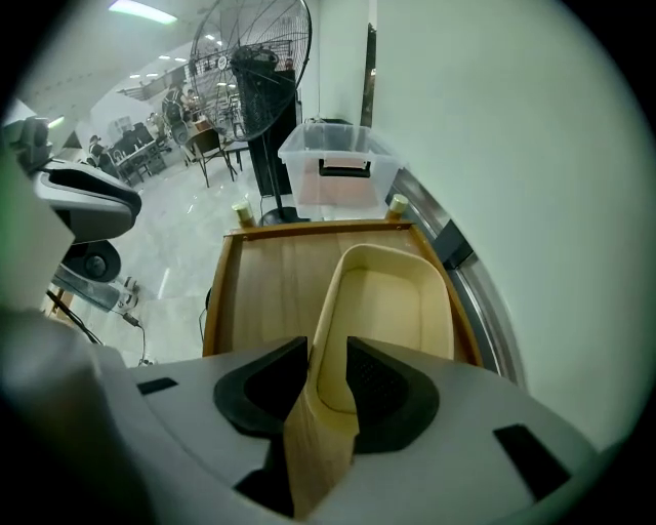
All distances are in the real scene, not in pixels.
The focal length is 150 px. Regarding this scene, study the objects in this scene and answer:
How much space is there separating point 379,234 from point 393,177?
15.56 inches

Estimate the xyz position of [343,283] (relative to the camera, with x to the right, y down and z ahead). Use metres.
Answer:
(0.019, 0.022, 0.151)

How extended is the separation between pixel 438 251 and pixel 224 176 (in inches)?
94.87

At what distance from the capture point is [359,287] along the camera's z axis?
15.1cm

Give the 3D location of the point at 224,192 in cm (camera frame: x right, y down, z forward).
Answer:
(-113.4, -78.6, 150.2)

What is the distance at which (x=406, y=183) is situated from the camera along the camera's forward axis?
56.2cm

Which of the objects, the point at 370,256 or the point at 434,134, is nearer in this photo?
the point at 370,256

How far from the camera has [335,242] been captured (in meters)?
0.211

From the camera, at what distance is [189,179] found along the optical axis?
1.786 m

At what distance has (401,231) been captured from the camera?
0.758 feet

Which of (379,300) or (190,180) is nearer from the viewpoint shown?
(379,300)

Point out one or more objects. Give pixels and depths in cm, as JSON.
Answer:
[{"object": "beige oblong container", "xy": [390, 307], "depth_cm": 14.6}]

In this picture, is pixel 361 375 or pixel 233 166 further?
pixel 233 166

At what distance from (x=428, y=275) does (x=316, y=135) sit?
107.1cm

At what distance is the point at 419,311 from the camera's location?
0.468 ft

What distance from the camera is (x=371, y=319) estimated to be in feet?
0.462

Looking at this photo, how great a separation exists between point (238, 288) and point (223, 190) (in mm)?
1934

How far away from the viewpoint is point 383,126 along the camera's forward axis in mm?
587
